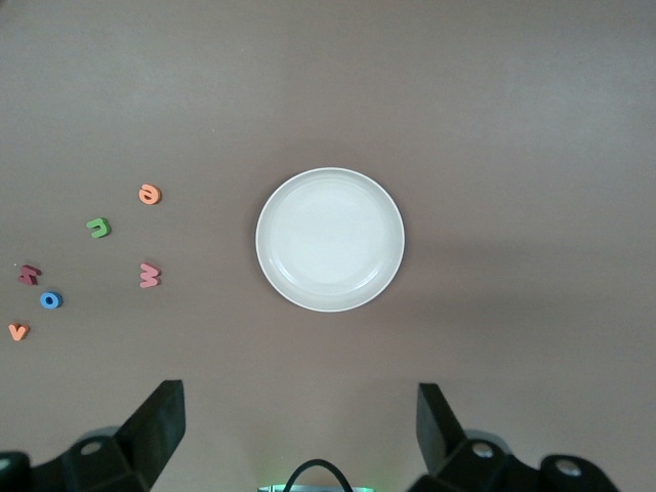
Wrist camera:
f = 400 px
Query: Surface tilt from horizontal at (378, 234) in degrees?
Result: 17
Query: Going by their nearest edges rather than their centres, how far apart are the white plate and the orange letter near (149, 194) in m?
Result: 0.14
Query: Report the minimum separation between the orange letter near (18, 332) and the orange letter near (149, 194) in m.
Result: 0.26
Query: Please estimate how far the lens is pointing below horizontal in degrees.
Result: 76
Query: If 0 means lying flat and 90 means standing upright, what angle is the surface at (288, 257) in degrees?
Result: 9
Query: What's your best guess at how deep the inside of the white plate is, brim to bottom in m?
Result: 0.02
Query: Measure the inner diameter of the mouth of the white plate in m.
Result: 0.19
